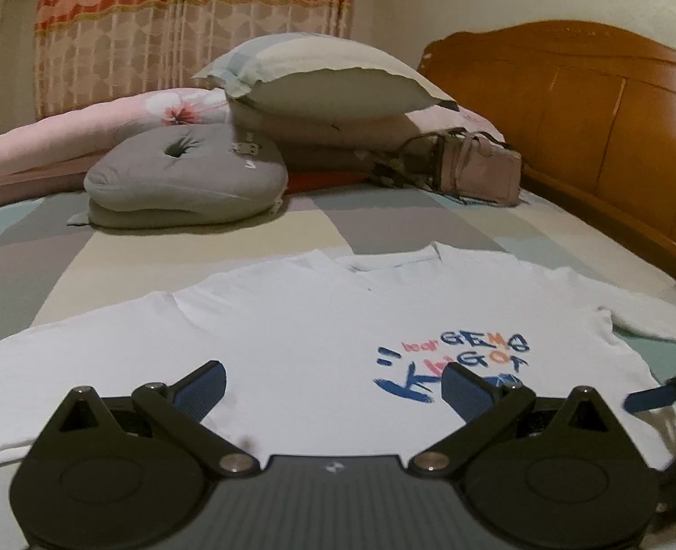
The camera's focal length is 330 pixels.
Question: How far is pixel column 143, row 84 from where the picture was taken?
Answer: Relative to the camera, pixel column 143, row 84 sits at a depth of 1638 mm.

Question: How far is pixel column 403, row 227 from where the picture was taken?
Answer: Relative to the camera, pixel column 403, row 227 sits at a depth of 471 mm.

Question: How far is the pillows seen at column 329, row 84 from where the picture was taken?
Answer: Relative to the camera, the pillows seen at column 329, row 84 sits at a depth of 487 mm.

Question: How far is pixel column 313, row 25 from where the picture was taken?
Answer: Relative to the camera, pixel column 313, row 25 sits at a depth of 1869 mm.

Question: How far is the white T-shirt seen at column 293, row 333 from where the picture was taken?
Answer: Relative to the camera, the white T-shirt seen at column 293, row 333 sits at a depth of 252 mm.

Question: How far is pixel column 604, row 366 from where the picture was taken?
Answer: Relative to the camera, pixel column 604, row 366 sits at a depth of 230 mm.

